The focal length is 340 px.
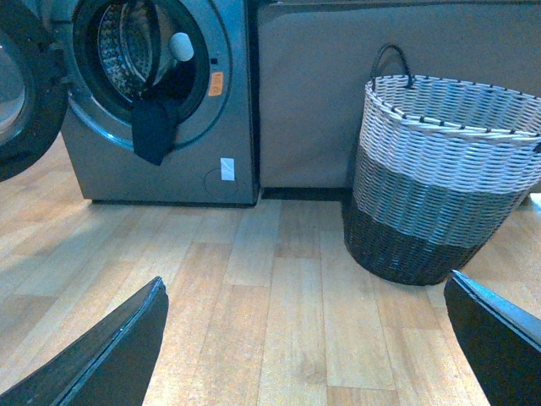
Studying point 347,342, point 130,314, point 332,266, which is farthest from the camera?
point 332,266

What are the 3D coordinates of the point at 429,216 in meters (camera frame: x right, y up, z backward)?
(0.339, -0.021, -0.715)

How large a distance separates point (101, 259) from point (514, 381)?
3.357ft

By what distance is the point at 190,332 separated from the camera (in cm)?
73.1

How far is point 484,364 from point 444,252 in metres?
0.748

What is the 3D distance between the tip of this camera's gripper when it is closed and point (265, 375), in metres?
0.619

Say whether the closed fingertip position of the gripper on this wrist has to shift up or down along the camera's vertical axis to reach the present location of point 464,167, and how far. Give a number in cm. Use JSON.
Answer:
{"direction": "up", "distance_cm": 9.9}

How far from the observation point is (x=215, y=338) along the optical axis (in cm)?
71.9

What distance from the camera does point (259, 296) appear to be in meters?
0.815

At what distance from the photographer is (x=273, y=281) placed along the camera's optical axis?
0.866 meters

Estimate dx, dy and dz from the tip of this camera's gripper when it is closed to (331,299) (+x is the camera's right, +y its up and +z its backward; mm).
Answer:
(139, -201, -710)

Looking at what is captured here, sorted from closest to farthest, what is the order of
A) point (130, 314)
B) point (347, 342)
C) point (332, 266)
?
1. point (130, 314)
2. point (347, 342)
3. point (332, 266)

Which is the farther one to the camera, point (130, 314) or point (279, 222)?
point (279, 222)

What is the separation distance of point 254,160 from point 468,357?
94.7 centimetres

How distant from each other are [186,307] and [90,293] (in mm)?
255

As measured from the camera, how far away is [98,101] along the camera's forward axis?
92.2 centimetres

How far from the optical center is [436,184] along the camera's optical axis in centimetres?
67.6

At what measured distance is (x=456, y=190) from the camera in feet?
2.188

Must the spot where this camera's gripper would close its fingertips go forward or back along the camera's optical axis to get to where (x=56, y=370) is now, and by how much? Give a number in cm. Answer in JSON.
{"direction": "back", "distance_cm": 3.4}

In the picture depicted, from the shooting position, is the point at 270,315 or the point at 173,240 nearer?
the point at 270,315

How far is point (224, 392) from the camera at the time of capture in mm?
606

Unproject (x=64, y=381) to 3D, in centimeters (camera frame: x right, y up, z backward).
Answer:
(-3.9, -3.3, -6.4)

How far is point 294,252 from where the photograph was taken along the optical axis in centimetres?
95.5

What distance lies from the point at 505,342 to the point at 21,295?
1033mm

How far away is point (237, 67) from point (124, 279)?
62.1 centimetres

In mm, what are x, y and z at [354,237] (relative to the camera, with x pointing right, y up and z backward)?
(225, -81, -903)

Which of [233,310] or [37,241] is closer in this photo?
[233,310]
